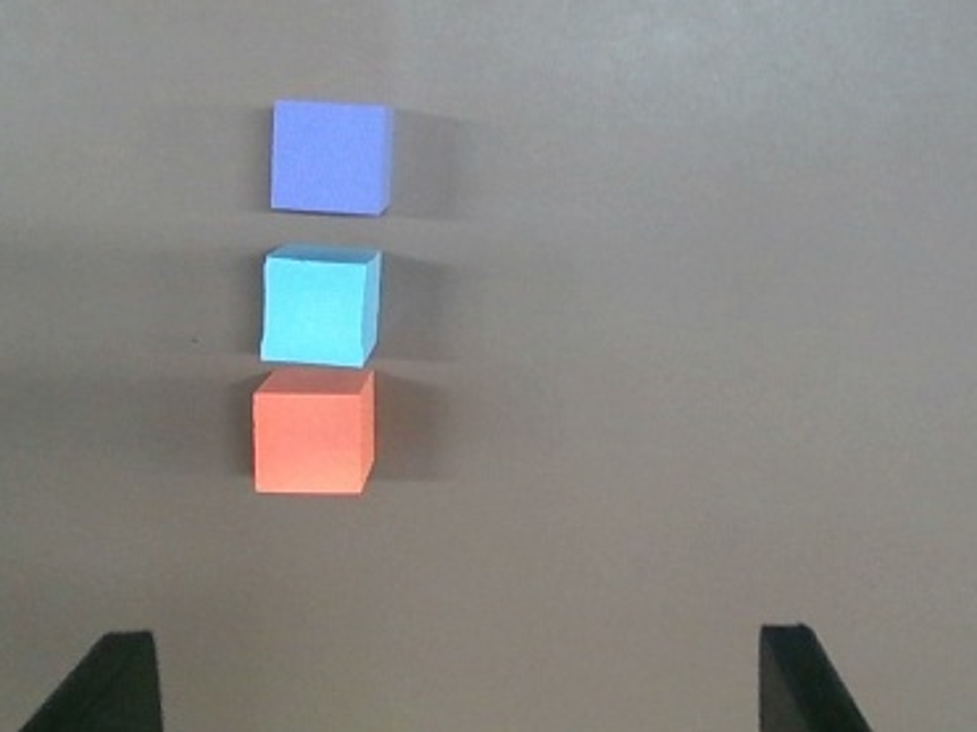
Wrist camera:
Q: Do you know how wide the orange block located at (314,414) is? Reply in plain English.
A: About 6.7 centimeters across.
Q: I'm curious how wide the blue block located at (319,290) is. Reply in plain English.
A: Something like 6.4 centimeters.
